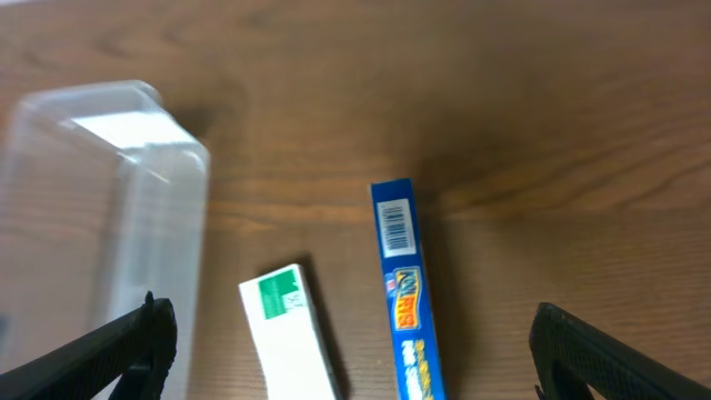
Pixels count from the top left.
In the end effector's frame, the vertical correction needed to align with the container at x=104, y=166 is 59 mm down.
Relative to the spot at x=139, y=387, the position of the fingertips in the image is higher.
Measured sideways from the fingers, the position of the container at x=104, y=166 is 273 mm left.
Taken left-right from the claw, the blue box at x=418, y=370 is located 34 mm right.
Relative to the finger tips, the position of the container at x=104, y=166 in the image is higher.
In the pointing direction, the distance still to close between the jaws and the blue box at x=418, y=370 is 63 mm.
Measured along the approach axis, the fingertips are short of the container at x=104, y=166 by 297 mm.
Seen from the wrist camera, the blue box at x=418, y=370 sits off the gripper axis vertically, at 89 mm down.
